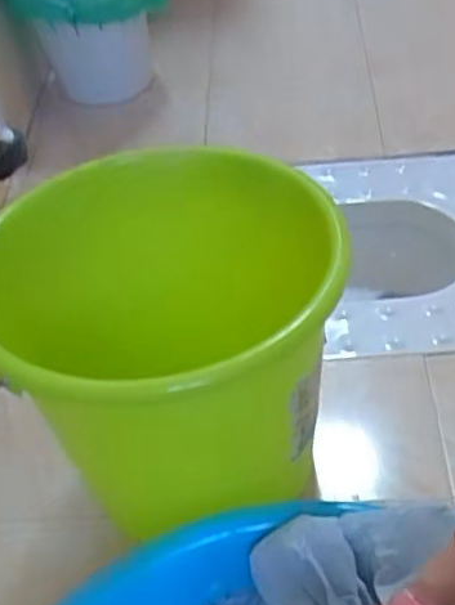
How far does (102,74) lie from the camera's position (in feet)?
4.620

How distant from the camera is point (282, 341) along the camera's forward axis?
1.756 ft

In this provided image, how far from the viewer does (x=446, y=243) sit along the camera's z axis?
115.1 centimetres

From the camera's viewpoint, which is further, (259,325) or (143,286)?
(259,325)

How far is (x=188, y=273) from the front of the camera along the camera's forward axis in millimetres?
747

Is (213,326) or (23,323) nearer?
(23,323)

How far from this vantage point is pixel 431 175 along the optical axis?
1.181 m

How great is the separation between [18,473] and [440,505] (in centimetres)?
47.8

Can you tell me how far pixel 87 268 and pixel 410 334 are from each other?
445 mm

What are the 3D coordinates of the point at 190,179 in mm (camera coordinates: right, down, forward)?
(-32, -108, 677)

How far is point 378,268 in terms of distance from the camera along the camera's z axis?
1164 mm

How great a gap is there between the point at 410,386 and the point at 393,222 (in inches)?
13.41

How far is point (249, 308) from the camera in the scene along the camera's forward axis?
0.803m

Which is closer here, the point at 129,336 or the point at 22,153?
the point at 129,336

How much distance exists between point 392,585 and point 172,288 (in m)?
0.373

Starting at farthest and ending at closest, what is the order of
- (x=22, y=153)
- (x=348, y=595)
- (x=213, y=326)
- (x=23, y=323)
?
(x=22, y=153) → (x=213, y=326) → (x=23, y=323) → (x=348, y=595)

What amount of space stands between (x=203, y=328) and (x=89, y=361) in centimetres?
12.3

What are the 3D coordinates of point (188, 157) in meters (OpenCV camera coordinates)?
(-0.033, -0.129, 0.687)

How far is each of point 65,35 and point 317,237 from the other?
2.382ft

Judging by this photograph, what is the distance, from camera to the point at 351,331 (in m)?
0.944

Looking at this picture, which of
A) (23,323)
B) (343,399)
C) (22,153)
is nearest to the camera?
(23,323)

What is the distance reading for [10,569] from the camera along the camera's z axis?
75.3cm

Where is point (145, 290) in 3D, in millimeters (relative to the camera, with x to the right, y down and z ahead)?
(-80, -11, 742)
